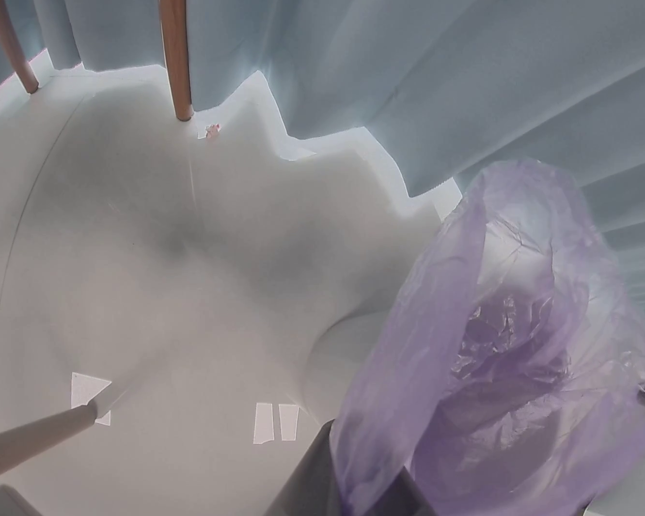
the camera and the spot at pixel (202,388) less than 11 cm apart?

no

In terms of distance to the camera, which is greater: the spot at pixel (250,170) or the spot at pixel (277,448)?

the spot at pixel (250,170)

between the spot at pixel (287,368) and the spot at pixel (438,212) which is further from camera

the spot at pixel (438,212)

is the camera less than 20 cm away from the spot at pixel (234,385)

no

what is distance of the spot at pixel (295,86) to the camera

31.3 cm

